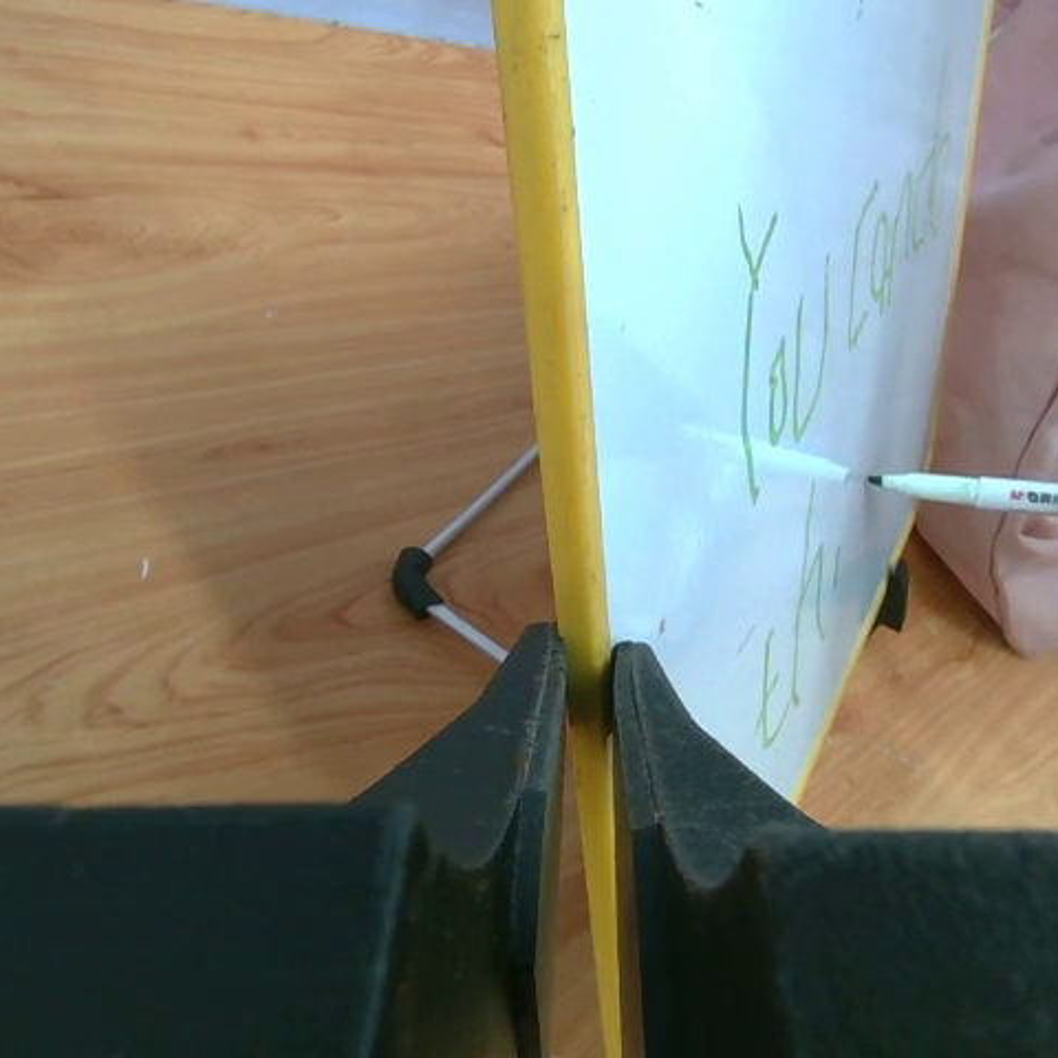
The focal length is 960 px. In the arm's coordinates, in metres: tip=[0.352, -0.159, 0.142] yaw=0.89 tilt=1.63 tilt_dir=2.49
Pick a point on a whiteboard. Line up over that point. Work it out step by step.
Whiteboard: at (768, 115)
Where the gripper would land: (590, 657)
Error right in the picture: about 0.000 m
Error up in the picture: about 0.071 m
Picture right, in the arm's axes = (cos(yaw), sin(yaw)) = (cos(0.89), sin(0.89)) = (0.629, 0.777)
Picture up, in the arm's axes = (-sin(yaw), cos(yaw)) = (-0.777, 0.629)
Move = error right * picture right + error up * picture up = 0.000 * (0.629, 0.777) + 0.071 * (-0.777, 0.629) = (-0.055, 0.045) m
Goal = tip + move = (0.352, -0.159) + (-0.055, 0.045) = (0.297, -0.114) m
Distance to move = sqrt((-0.055)^2 + 0.045^2) = 0.071 m
Lined up before moving (within 0.02 m)? 0.071 >= 0.02, so no
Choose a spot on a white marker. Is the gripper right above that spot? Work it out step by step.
White marker: at (995, 494)
Where the gripper would land: (590, 657)
Error right in the picture: about 0.150 m
Error up in the picture: about 0.128 m
Picture right, in the arm's axes = (cos(yaw), sin(yaw)) = (cos(0.89), sin(0.89)) = (0.629, 0.777)
Picture up, in the arm's axes = (-sin(yaw), cos(yaw)) = (-0.777, 0.629)
Move = error right * picture right + error up * picture up = 0.150 * (0.629, 0.777) + 0.128 * (-0.777, 0.629) = (-0.005, 0.197) m
Goal = tip + move = (0.352, -0.159) + (-0.005, 0.197) = (0.347, 0.038) m
Distance to move = sqrt((-0.005)^2 + 0.197^2) = 0.197 m
Lined up (within 0.02 m)? 0.197 >= 0.02, so no
